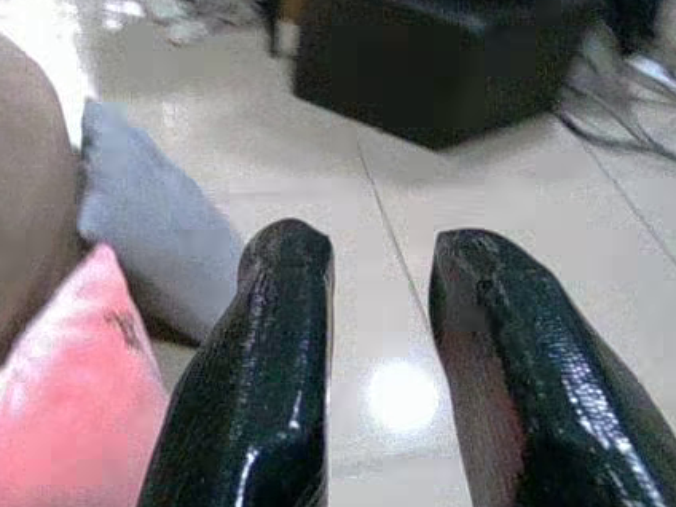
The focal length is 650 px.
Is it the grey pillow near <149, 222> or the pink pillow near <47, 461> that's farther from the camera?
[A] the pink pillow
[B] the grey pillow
[B] the grey pillow
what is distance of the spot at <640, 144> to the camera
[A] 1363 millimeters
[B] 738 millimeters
[A] 1363 millimeters
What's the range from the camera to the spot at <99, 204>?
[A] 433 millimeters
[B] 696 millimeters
[B] 696 millimeters
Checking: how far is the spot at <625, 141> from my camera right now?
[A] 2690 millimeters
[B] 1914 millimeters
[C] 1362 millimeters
[C] 1362 millimeters
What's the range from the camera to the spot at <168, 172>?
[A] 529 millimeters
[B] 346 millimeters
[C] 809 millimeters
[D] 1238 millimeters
[C] 809 millimeters
